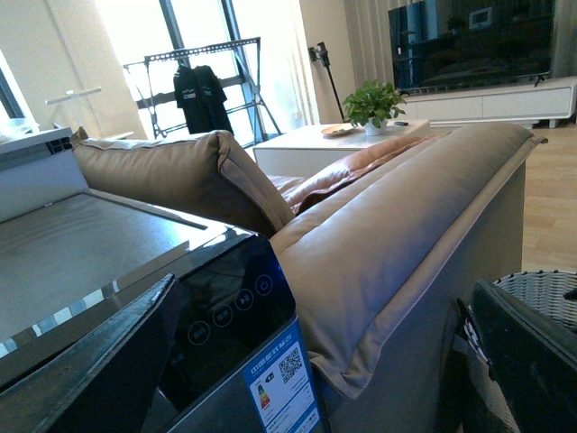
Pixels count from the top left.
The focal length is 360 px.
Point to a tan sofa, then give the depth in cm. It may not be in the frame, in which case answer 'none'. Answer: (388, 225), 58.7 cm
